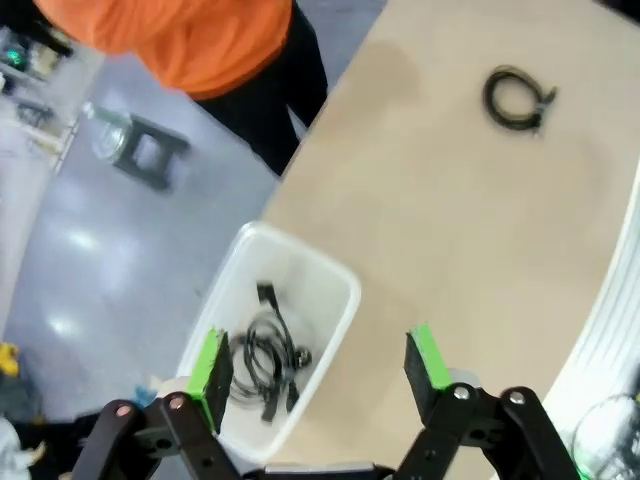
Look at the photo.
Operator: Which is nearest the camera out of point x=571, y=426 and point x=108, y=140?
Robot: point x=571, y=426
Operator: Please tell me the depth of point x=73, y=153 as seen from the camera. Use centimeters. Digits only.
Robot: 237
Operator: What's the camera depth reading for point x=96, y=17? Use centimeters. Digits only.
Robot: 37
